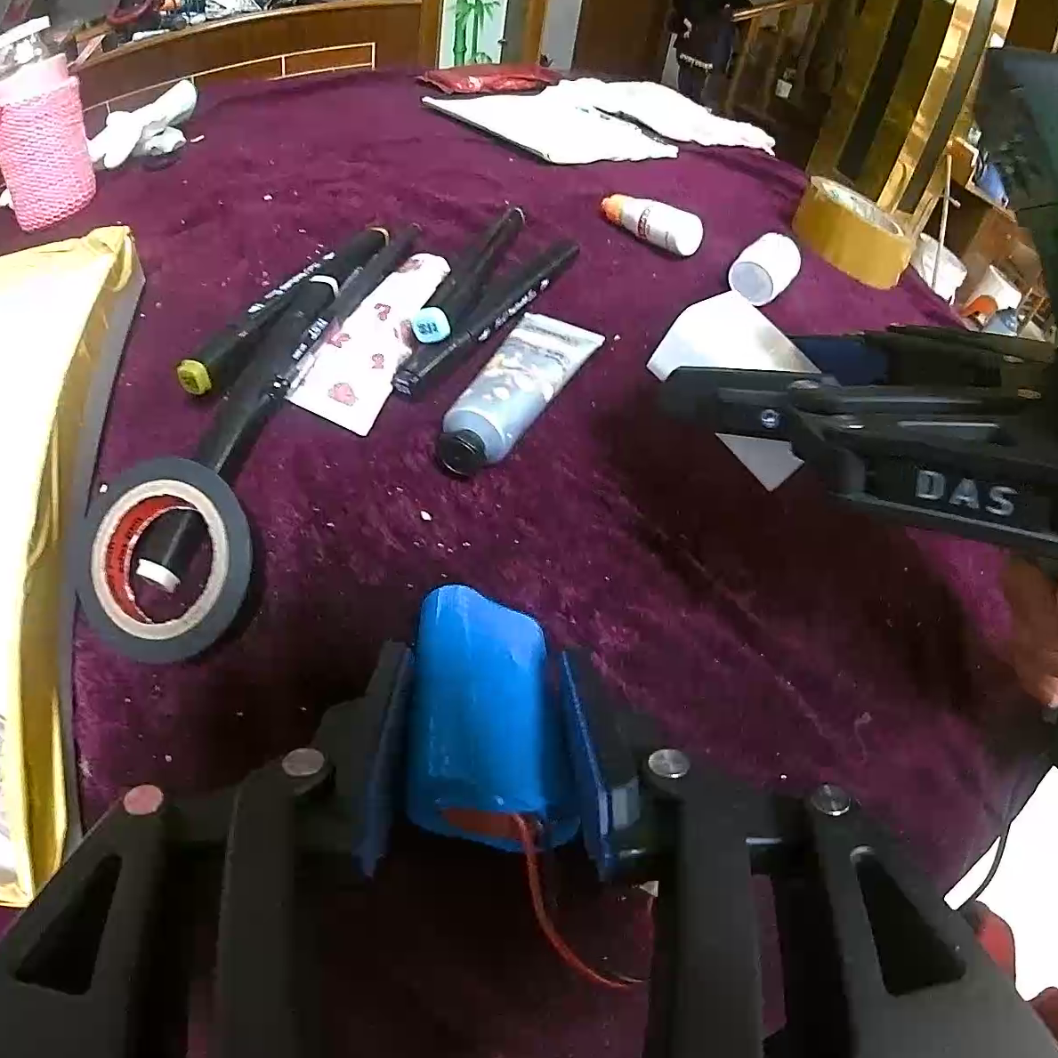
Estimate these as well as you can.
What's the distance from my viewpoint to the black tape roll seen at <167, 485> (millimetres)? 143 millimetres
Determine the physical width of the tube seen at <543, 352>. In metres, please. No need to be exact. 0.03 metres
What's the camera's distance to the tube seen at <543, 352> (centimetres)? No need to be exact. 21 centimetres
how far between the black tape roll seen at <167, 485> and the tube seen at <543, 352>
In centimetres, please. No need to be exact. 15 centimetres
